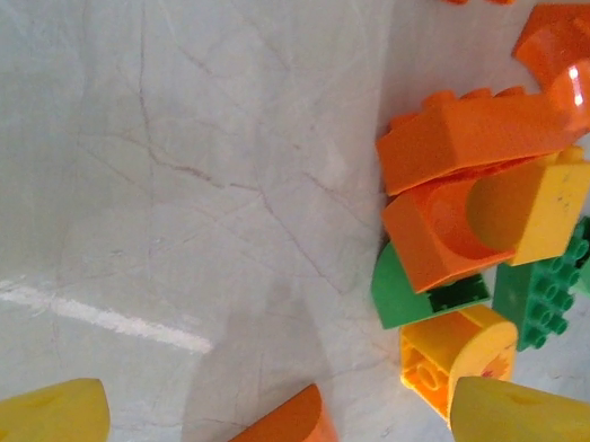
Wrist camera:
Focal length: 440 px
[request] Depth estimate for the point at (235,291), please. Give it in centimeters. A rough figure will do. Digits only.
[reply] 15
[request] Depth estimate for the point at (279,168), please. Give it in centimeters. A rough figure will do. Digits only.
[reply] 14
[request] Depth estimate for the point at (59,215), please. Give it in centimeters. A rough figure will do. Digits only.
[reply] 11
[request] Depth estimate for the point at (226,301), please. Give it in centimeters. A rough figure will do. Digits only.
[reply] 15
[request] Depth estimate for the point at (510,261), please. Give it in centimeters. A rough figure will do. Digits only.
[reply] 17
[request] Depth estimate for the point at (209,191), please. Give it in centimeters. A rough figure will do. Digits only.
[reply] 13
